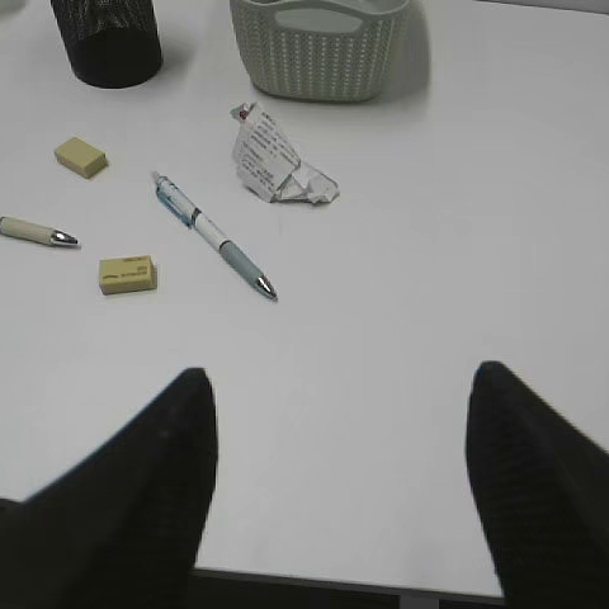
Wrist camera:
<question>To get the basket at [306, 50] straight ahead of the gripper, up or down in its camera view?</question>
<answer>Up.</answer>
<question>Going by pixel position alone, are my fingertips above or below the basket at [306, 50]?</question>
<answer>Below.</answer>
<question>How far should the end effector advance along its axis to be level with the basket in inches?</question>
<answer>Approx. 16.5 inches.</answer>
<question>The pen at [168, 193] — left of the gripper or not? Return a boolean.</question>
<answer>True</answer>
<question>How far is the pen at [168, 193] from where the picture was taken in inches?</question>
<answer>Approx. 17.7 inches.</answer>
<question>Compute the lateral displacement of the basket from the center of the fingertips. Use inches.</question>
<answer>Left 0.9 inches.</answer>
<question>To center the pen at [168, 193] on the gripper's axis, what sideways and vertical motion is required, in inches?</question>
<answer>Left 4.8 inches, then down 2.2 inches.</answer>
